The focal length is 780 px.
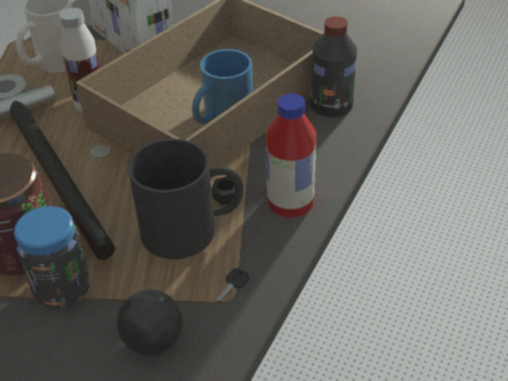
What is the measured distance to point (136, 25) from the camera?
1126 millimetres

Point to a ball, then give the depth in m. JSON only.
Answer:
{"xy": [149, 322], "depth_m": 0.758}

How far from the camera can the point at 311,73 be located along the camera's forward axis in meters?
1.08

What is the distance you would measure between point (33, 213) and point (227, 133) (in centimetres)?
28.1

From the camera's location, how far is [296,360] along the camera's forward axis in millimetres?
1859

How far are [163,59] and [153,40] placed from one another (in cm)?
4.2

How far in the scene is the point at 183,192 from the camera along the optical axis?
0.83m

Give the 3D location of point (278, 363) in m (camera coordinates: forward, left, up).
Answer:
(1.854, -0.058, -0.413)

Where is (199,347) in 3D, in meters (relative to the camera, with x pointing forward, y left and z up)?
(0.808, 0.056, -0.163)

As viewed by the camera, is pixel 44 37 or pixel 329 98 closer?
pixel 329 98

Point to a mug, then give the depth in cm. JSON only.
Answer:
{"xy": [179, 209], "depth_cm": 84.1}

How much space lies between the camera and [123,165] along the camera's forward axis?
1015 millimetres

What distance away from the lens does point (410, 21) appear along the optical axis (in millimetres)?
1259

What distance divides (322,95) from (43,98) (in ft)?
1.28

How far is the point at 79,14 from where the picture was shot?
1.02 meters

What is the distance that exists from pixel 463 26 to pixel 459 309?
1350mm

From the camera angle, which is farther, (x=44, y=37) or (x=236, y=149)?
(x=44, y=37)

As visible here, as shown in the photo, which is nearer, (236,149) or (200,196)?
(200,196)

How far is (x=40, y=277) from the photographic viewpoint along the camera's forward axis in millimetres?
804
